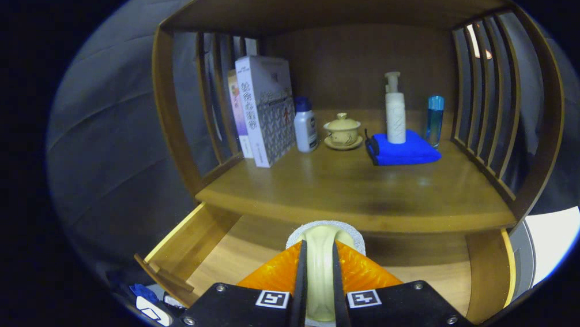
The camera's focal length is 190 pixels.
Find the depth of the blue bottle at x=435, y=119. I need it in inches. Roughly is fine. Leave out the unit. 12
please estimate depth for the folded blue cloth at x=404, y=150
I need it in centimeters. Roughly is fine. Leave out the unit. 32
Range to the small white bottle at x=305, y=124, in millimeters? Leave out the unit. 397
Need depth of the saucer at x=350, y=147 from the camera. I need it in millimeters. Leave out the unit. 400
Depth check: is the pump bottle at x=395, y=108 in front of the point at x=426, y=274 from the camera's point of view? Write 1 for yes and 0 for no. 0
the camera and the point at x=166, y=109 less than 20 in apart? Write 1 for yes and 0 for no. 1
